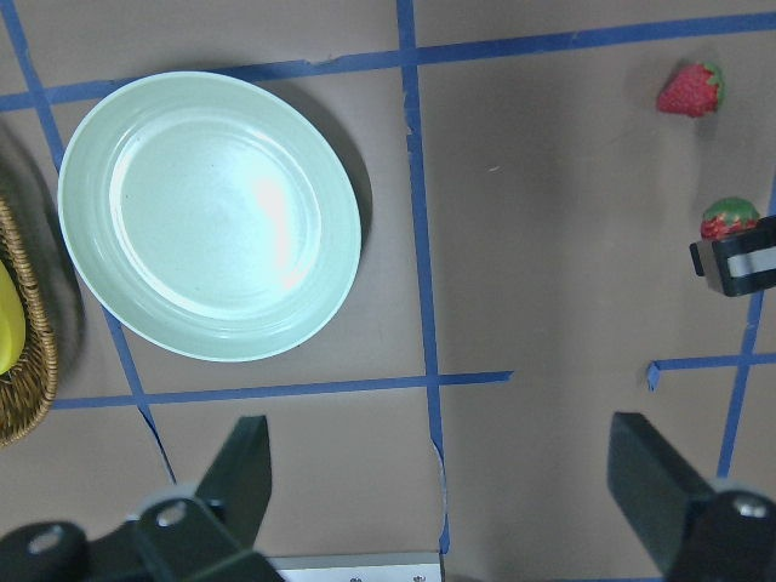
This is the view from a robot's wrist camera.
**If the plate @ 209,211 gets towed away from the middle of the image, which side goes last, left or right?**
right

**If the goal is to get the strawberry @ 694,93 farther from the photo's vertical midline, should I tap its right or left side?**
left

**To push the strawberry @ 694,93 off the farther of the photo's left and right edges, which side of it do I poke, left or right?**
right

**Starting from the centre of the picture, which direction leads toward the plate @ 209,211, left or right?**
left

